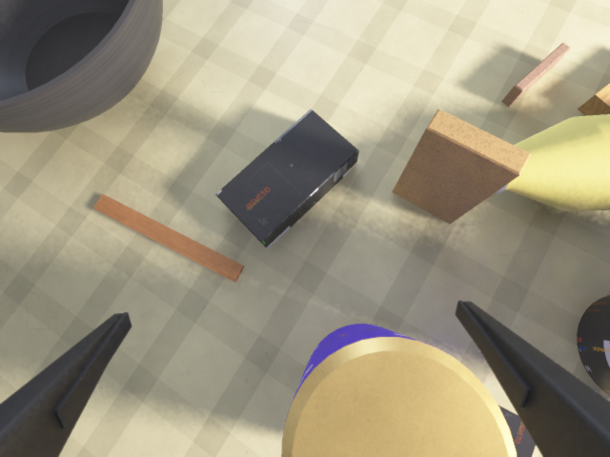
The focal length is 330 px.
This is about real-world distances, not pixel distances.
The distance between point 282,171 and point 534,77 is 7.3 inches.
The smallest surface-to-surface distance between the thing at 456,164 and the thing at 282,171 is 1.3 inches.
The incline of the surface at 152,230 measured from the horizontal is 0 degrees.
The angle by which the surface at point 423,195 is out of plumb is 0 degrees.
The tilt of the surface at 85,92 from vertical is 9 degrees.
